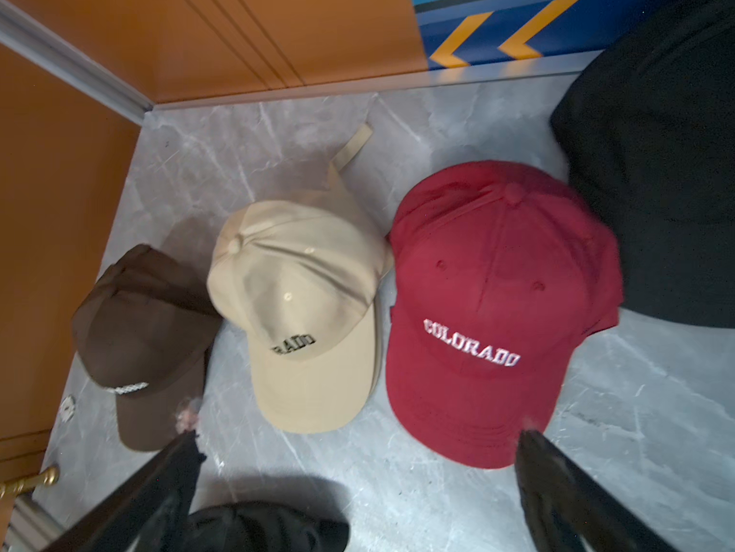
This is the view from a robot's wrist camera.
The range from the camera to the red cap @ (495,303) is 238 millimetres.
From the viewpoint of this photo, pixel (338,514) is 368 millimetres away.
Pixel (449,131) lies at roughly 396 millimetres from the camera.
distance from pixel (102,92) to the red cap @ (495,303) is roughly 780 millimetres
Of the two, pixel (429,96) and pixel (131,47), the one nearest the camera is pixel (429,96).
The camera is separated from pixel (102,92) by 593 millimetres.
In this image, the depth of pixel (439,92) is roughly 410 millimetres.
